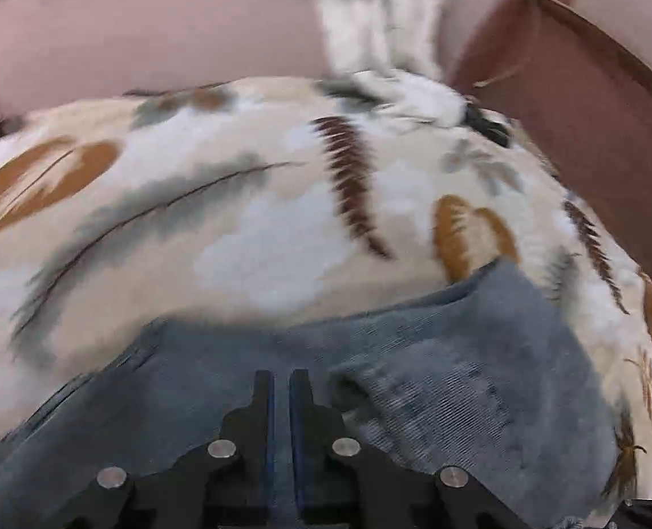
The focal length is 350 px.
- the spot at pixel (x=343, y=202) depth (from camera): 0.285 m
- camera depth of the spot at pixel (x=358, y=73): 0.441 m
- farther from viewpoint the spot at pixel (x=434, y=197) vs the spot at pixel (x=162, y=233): the spot at pixel (x=434, y=197)
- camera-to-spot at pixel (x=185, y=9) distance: 0.310 m
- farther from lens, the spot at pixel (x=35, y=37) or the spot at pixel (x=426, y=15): the spot at pixel (x=426, y=15)
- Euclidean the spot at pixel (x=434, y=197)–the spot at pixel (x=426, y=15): 0.332 m
